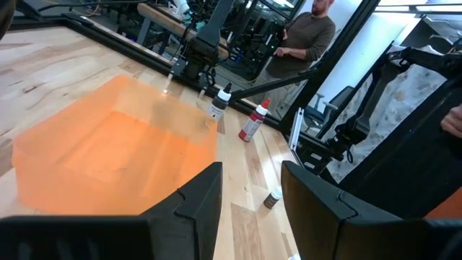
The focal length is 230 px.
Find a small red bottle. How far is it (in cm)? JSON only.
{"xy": [247, 132], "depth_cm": 61.0}
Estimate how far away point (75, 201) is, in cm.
21.9
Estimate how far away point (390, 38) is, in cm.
323.1
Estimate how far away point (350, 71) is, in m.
3.452
